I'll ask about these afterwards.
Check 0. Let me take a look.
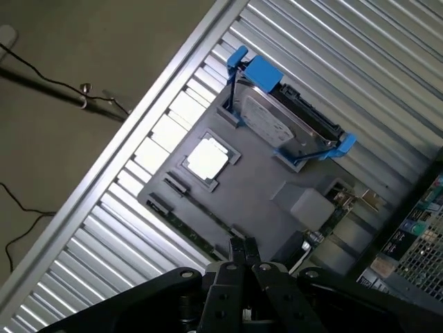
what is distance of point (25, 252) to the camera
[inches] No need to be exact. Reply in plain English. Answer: The range from the camera to point (25, 252) is 49 inches.
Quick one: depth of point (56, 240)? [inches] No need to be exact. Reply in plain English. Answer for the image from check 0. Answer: The estimated depth of point (56, 240) from the camera is 15 inches.
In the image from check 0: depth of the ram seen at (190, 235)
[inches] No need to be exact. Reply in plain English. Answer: The photo places the ram seen at (190, 235) at a depth of 14 inches.
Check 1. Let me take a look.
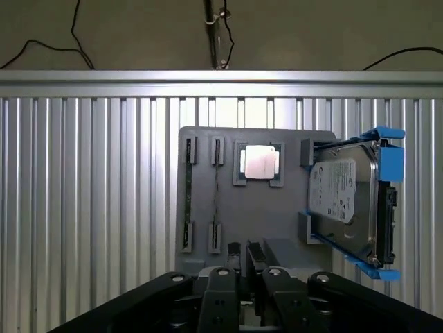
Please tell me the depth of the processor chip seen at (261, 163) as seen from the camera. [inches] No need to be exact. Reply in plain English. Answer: The range from the camera to the processor chip seen at (261, 163) is 14 inches.
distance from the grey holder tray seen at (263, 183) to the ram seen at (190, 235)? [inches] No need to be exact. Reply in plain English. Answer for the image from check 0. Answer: The distance from the grey holder tray seen at (263, 183) to the ram seen at (190, 235) is 5 inches.
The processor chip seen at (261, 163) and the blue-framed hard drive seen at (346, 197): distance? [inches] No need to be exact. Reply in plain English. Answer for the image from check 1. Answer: The Euclidean distance from the processor chip seen at (261, 163) to the blue-framed hard drive seen at (346, 197) measures 5 inches.
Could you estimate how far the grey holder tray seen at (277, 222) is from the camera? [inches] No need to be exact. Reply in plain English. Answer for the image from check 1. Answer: The grey holder tray seen at (277, 222) sits 14 inches from the camera.
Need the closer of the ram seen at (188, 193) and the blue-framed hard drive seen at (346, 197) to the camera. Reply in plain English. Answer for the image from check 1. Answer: Between the ram seen at (188, 193) and the blue-framed hard drive seen at (346, 197), the lens is nearest to the blue-framed hard drive.
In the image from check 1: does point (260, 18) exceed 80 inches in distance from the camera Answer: No
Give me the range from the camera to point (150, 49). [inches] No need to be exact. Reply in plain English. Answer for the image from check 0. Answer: In camera coordinates, point (150, 49) has a depth of 49 inches.
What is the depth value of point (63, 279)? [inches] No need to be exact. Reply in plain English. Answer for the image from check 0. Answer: The photo places point (63, 279) at a depth of 15 inches.
